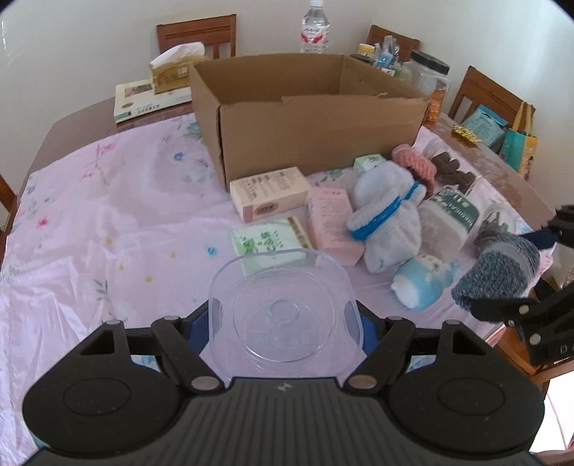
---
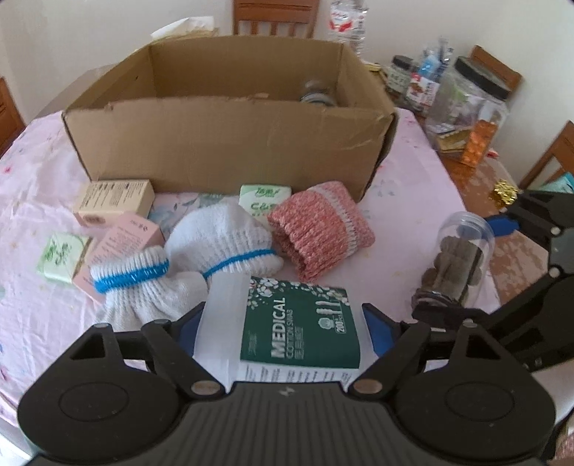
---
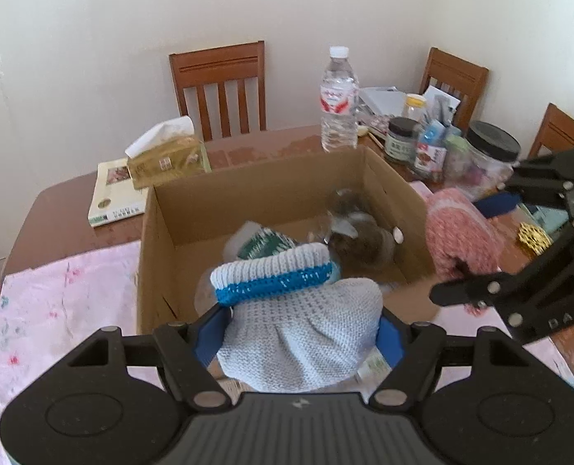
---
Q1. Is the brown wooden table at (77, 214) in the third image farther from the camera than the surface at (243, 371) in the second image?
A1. Yes.

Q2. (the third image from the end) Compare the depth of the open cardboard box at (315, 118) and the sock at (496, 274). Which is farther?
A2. open cardboard box

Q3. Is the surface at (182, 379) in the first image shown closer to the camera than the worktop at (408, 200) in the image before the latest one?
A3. Yes.

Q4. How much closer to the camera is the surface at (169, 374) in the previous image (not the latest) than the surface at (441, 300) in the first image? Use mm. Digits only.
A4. 161

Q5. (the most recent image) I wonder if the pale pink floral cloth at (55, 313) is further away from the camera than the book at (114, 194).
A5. No.

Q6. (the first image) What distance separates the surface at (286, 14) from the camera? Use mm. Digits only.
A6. 1039

